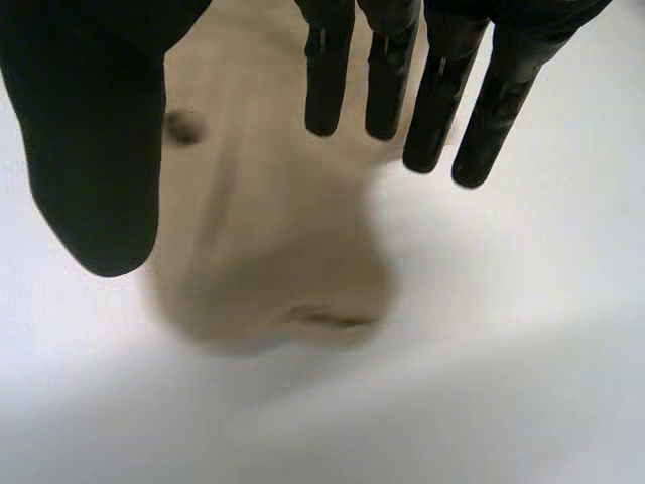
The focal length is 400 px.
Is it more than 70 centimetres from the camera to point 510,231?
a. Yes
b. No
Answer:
b
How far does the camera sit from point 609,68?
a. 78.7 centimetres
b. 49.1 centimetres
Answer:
b
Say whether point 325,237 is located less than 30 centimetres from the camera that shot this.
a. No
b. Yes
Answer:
a
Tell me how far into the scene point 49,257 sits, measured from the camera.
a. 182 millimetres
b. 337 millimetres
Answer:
b
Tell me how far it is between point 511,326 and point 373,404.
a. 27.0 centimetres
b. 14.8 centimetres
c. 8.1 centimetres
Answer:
b
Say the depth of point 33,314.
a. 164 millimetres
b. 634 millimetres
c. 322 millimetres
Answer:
c
